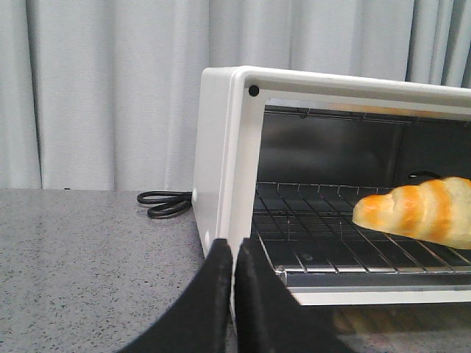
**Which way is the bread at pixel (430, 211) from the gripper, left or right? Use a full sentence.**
Relative to the end effector, the bread at pixel (430, 211) falls on the right.

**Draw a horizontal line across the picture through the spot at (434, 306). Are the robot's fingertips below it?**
No.

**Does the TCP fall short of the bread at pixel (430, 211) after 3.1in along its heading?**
Yes.

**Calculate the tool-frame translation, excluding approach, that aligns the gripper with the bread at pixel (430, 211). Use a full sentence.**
To center the bread at pixel (430, 211) on the tool axis, the gripper moves 6.2in to the right and 2.7in down.

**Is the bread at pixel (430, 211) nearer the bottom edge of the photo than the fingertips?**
No.

